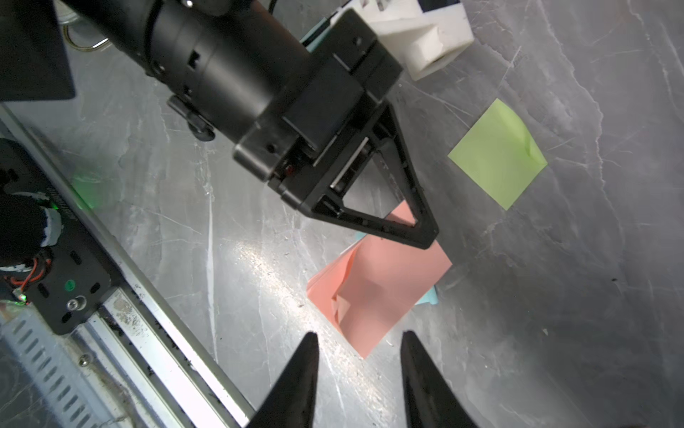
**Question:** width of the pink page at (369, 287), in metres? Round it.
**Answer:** 0.06m.

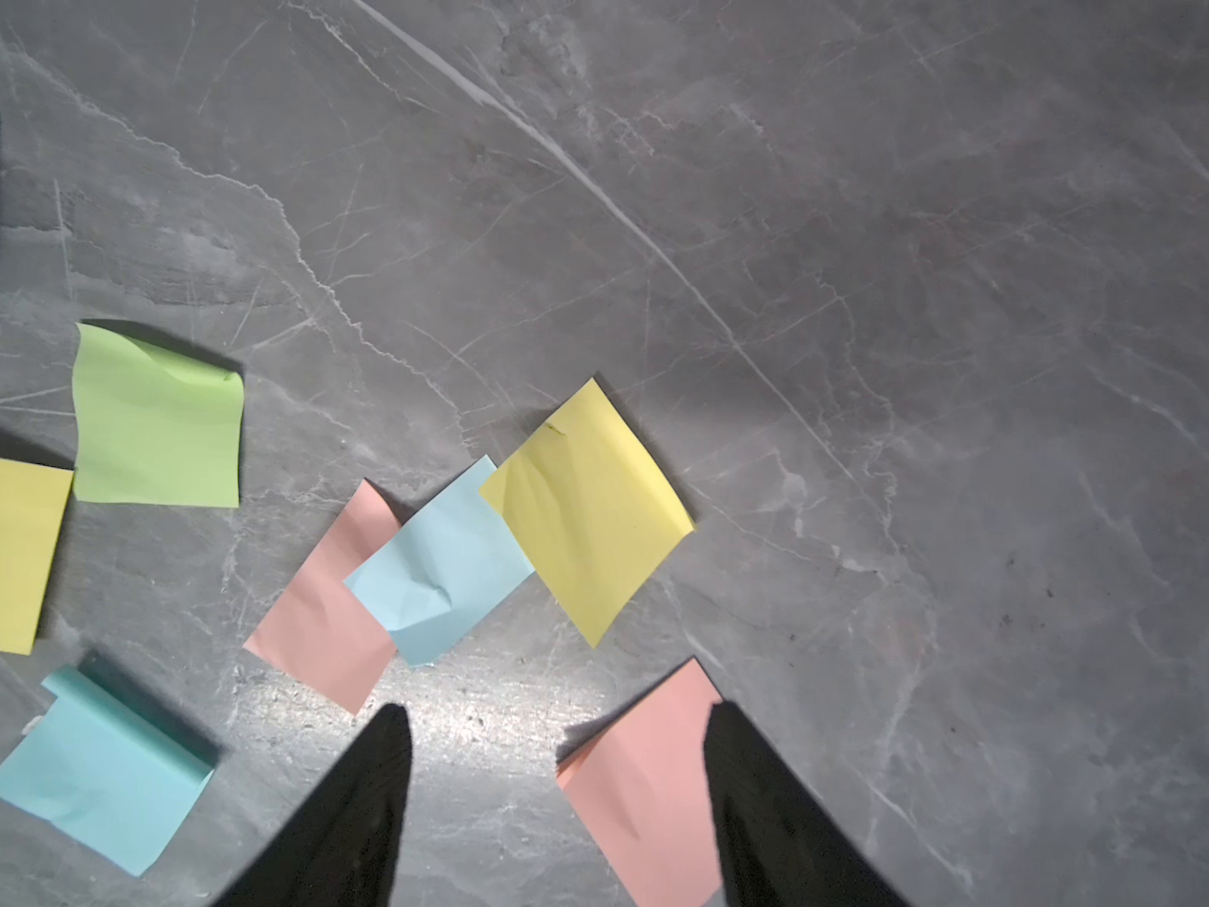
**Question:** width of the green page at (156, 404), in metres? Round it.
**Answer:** 0.08m.

